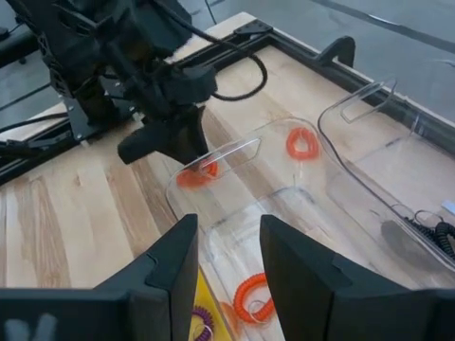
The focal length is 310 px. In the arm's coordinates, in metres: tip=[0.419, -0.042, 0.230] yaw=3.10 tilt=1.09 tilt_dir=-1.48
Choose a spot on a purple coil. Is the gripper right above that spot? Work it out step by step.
Purple coil: at (200, 312)
Where the gripper would land: below the picture
Offset right in the picture ~ -0.070 m
Offset up in the picture ~ 0.044 m
Picture right, in the arm's axes = (cos(yaw), sin(yaw)) = (cos(3.10), sin(3.10)) = (-0.999, 0.042)
Picture up, in the arm's axes = (-sin(yaw), cos(yaw)) = (-0.042, -0.999)
Move = offset right * picture right + offset up * picture up = -0.070 * (-0.999, 0.042) + 0.044 * (-0.042, -0.999) = (0.068, -0.047) m
New position = tip + move = (0.419, -0.042) + (0.068, -0.047) = (0.487, -0.089) m
Distance to move = sqrt(0.068**2 + (-0.047)**2) = 0.083 m
Lined up (within 0.02 m)? 0.083 >= 0.02, so no
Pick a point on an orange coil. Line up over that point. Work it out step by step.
Orange coil: at (300, 133)
Where the gripper would land: below the picture
Offset right in the picture ~ 0.082 m
Offset up in the picture ~ 0.284 m
Picture right, in the arm's axes = (cos(yaw), sin(yaw)) = (cos(3.10), sin(3.10)) = (-0.999, 0.042)
Picture up, in the arm's axes = (-sin(yaw), cos(yaw)) = (-0.042, -0.999)
Move = offset right * picture right + offset up * picture up = 0.082 * (-0.999, 0.042) + 0.284 * (-0.042, -0.999) = (-0.094, -0.280) m
New position = tip + move = (0.419, -0.042) + (-0.094, -0.280) = (0.325, -0.322) m
Distance to move = sqrt((-0.094)**2 + (-0.280)**2) = 0.295 m
Lined up before moving (within 0.02 m)? 0.295 >= 0.02, so no
